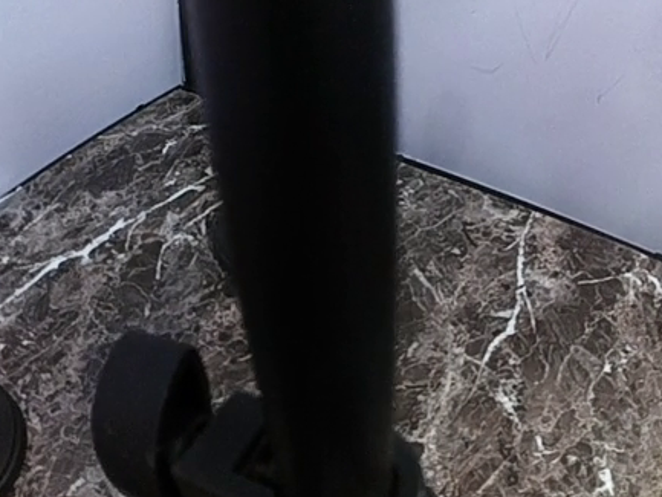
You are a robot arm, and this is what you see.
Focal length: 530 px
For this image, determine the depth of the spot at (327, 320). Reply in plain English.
The spot at (327, 320) has a depth from the camera of 4.2 cm.
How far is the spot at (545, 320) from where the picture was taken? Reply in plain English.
The distance from the camera to the spot at (545, 320) is 39.4 cm.
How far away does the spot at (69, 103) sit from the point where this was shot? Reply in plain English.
Seen from the camera, the spot at (69, 103) lies at a depth of 54.6 cm.
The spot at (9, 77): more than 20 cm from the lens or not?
yes
